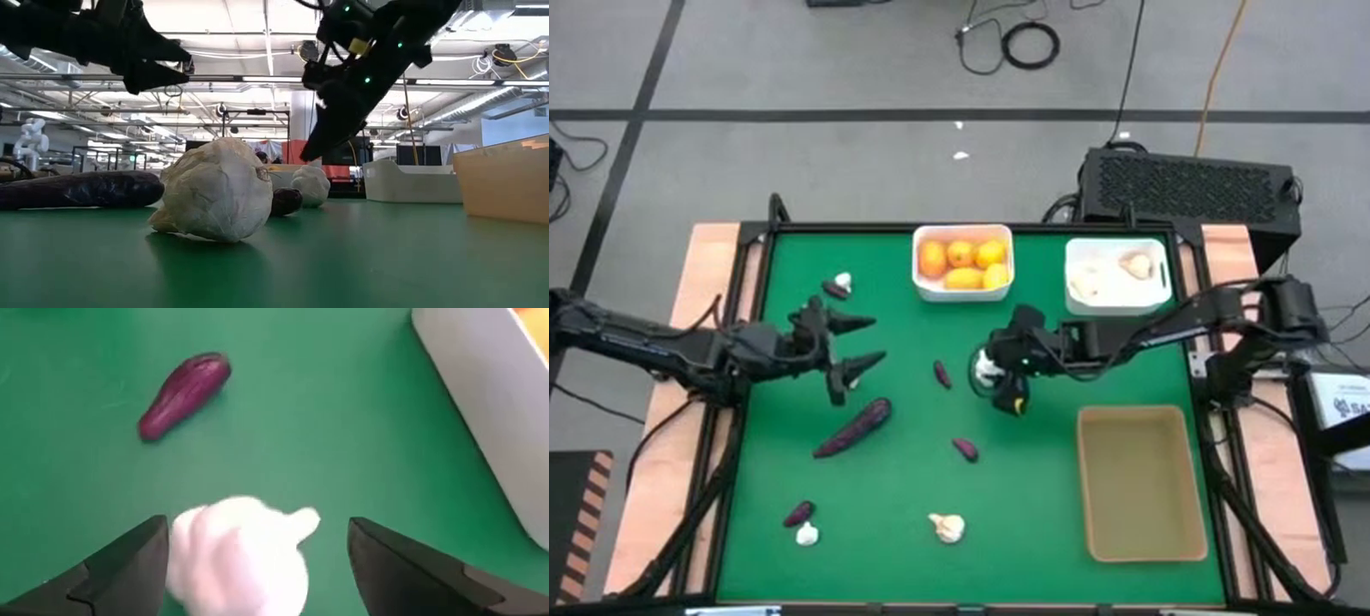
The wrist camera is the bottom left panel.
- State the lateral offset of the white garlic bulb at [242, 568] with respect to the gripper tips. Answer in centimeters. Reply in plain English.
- The left/right displacement of the white garlic bulb at [242, 568] relative to the tool tip is 0.6 cm to the left.
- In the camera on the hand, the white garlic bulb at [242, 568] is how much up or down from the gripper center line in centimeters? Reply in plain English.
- In the tool frame, the up-or-down offset from the tool line to the white garlic bulb at [242, 568] is 1.6 cm down.
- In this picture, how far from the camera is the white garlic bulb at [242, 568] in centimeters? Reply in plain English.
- Measured from the camera, the white garlic bulb at [242, 568] is 11.7 cm away.
